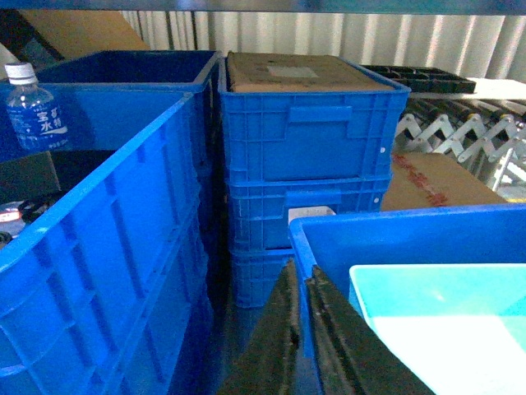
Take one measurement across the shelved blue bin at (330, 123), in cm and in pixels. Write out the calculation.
Physical size ≈ 30.1 cm
Edges: (223, 122), (396, 125)
Apparent size = √((396 − 223)² + (125 − 122)²) = 173 px
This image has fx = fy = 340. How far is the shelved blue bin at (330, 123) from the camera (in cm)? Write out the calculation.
Depth = focal length × physical size ÷ apparent size = 340 × 30.1 ÷ 173 = 59.2 cm
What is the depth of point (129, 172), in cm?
30.6
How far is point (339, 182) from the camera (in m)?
0.612
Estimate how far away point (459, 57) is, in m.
1.531
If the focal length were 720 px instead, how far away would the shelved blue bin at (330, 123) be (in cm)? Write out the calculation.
Depth = focal length × physical size ÷ apparent size = 720 × 30.1 ÷ 173 = 125.3 cm
